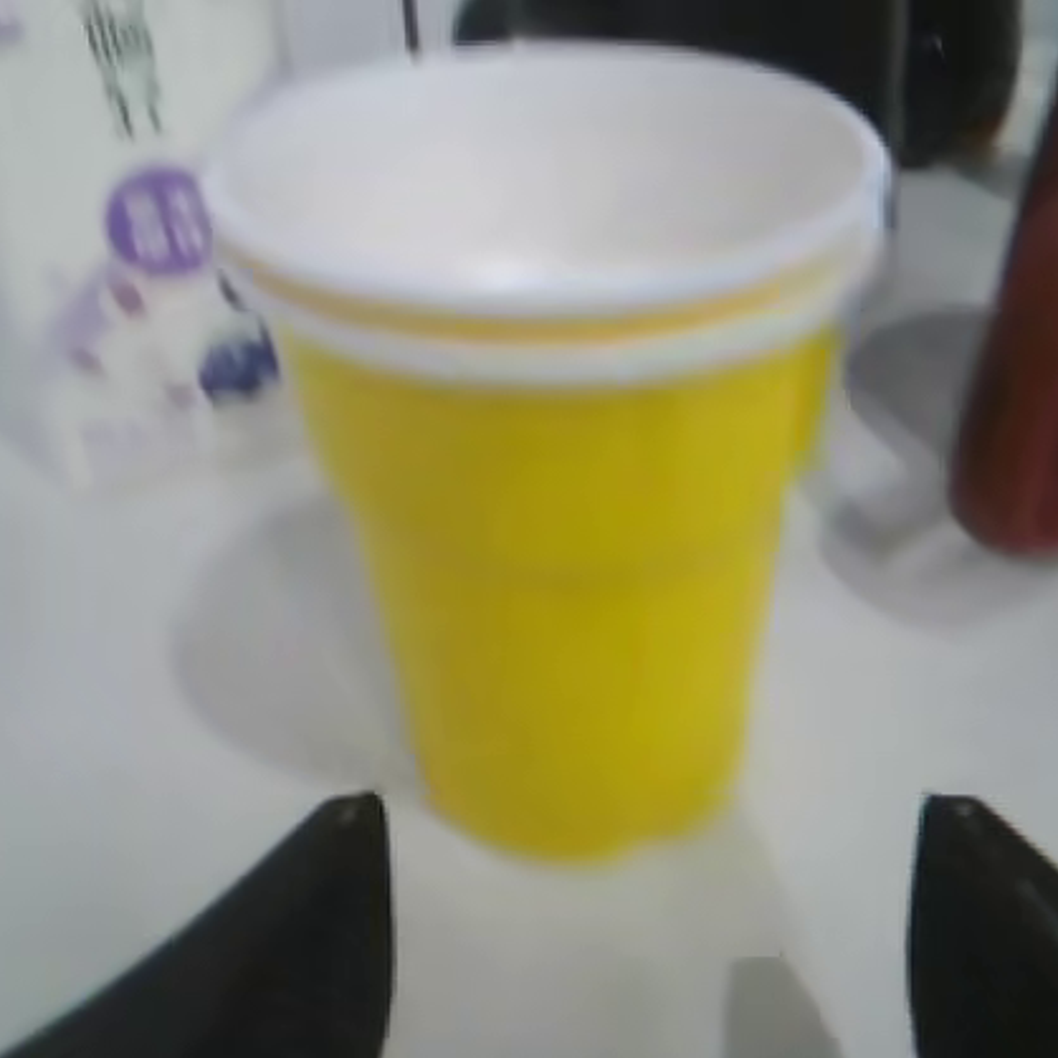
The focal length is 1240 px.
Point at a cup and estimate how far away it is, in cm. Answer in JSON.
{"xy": [507, 429], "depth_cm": 11.3}
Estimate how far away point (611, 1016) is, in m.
0.143
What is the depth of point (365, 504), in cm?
13.1
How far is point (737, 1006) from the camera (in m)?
0.144
